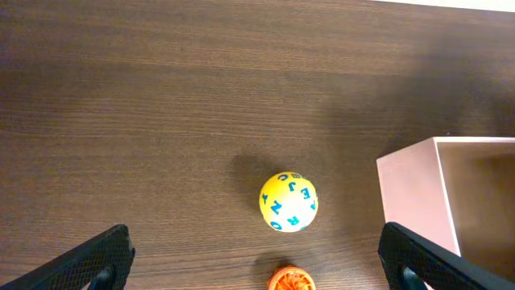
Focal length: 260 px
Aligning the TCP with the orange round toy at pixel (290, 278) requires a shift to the right.
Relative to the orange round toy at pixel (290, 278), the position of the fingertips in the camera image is higher.
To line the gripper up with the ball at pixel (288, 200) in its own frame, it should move 1.2 in right and 3.8 in down.
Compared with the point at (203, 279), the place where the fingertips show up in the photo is higher.
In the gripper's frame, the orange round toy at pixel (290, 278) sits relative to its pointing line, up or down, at 7.3 in down.
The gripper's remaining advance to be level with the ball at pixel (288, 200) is 5.8 in.
